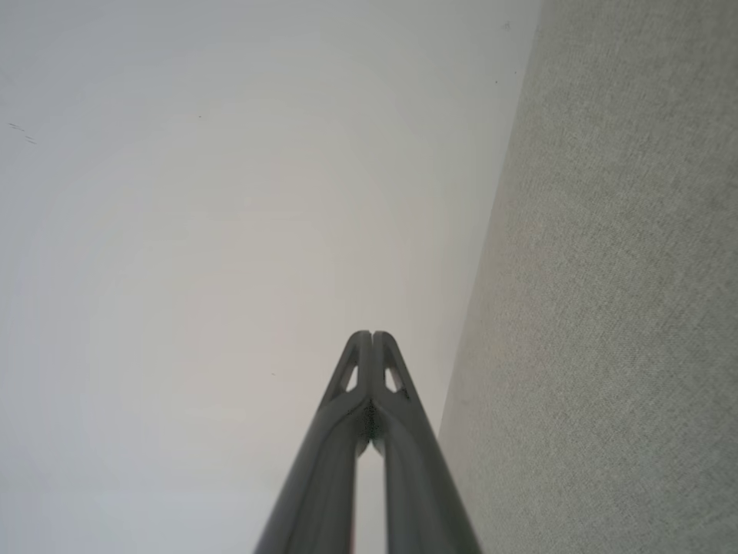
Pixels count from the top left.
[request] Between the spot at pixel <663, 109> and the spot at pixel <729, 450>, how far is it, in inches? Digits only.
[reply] 5
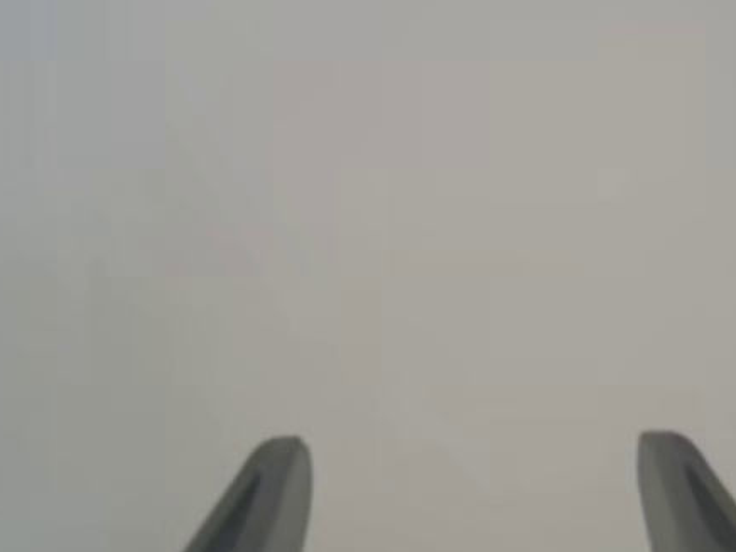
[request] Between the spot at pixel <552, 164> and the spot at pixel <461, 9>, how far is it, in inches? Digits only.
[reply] 4
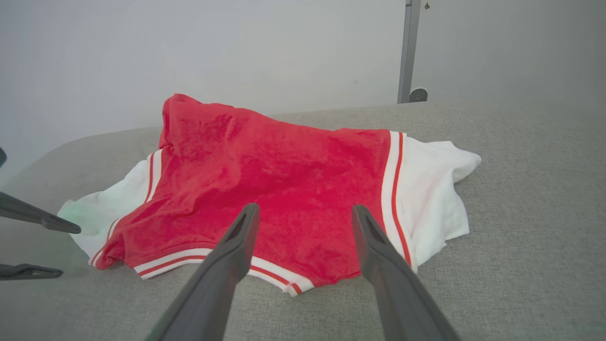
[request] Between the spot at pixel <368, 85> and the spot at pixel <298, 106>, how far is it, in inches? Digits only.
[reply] 7
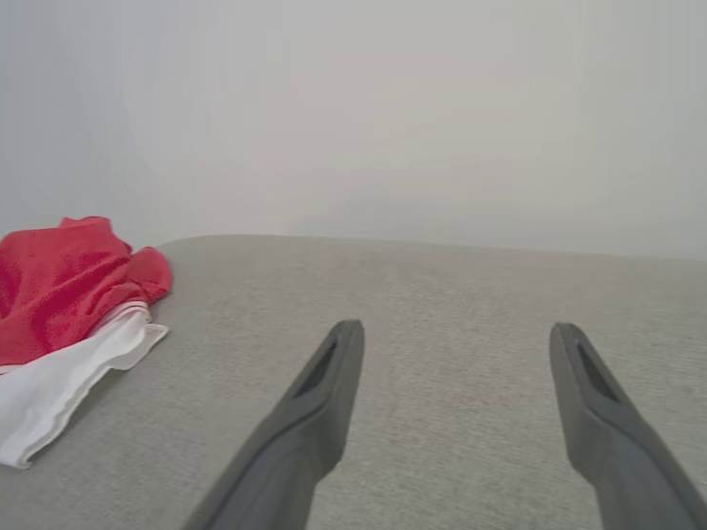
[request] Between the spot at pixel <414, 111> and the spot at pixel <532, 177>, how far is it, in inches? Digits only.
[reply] 7
